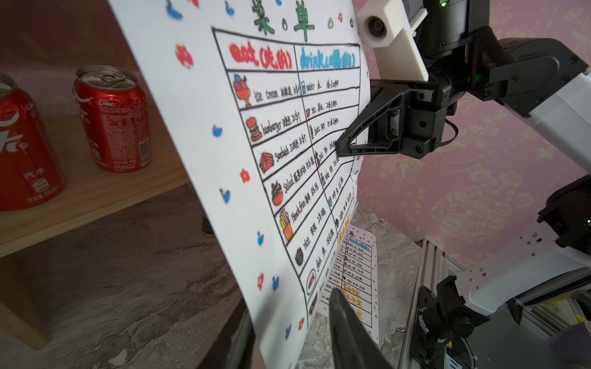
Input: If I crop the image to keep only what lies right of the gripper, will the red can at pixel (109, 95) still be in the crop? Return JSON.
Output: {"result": "no"}
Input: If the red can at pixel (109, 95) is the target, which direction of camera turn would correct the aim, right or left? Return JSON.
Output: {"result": "left"}
